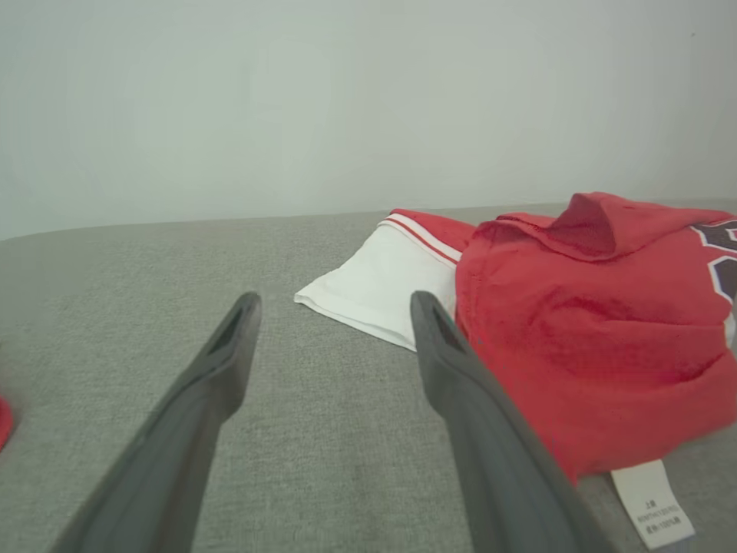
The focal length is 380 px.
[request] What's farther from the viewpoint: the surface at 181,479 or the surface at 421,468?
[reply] the surface at 421,468
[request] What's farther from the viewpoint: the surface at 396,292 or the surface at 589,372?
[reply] the surface at 396,292
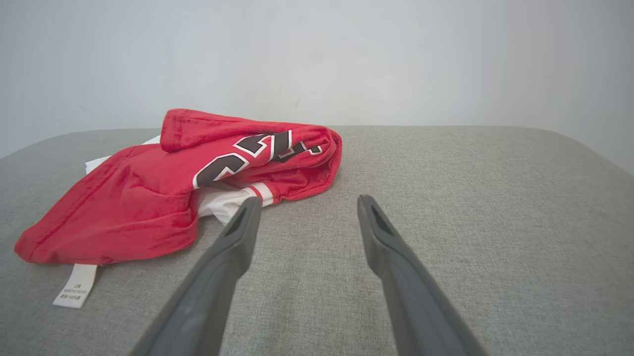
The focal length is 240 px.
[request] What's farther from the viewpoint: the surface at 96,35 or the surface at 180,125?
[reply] the surface at 96,35
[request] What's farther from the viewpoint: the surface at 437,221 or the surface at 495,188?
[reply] the surface at 495,188
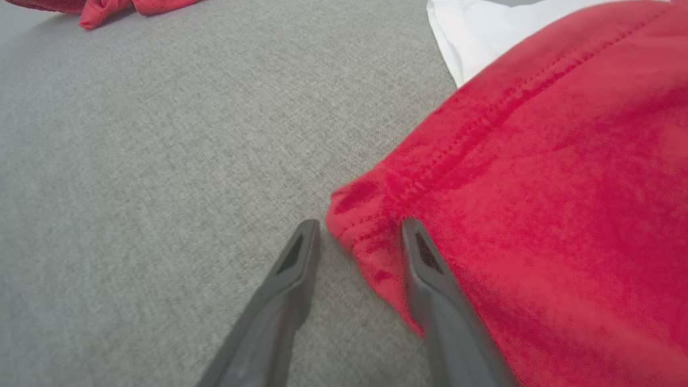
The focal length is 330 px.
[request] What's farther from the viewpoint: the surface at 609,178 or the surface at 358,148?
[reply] the surface at 358,148
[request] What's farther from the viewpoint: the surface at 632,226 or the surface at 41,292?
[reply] the surface at 41,292
